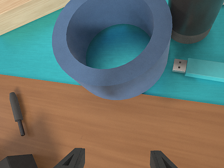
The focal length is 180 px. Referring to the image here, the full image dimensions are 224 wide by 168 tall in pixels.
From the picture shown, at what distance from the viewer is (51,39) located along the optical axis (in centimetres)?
22.6

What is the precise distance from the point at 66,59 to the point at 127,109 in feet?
0.24

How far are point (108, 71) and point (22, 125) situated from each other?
0.390 ft

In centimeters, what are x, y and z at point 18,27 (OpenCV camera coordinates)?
(-12.8, -7.7, 24.5)

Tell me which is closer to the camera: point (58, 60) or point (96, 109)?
point (58, 60)

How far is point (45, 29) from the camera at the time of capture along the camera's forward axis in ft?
0.76

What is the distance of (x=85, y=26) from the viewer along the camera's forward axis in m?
0.19

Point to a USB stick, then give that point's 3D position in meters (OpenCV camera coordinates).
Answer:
(200, 69), at (0.081, -0.014, 0.165)

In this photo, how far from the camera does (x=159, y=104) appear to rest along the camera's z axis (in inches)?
6.67

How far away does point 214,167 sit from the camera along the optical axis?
5.69 inches

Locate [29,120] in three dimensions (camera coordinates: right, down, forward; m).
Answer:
(-0.090, 0.040, 0.195)

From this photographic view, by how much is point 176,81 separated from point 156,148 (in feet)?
0.21

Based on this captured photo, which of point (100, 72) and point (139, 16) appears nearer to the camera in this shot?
point (100, 72)

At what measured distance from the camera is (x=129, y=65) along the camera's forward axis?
13.6cm

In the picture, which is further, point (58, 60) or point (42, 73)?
point (42, 73)

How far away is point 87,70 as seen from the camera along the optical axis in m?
0.14

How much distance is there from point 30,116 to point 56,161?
0.06 m

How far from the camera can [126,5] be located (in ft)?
0.58

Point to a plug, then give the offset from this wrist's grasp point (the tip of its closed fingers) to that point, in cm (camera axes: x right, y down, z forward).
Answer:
(17, 111), offset (-10.6, -1.7, 7.7)
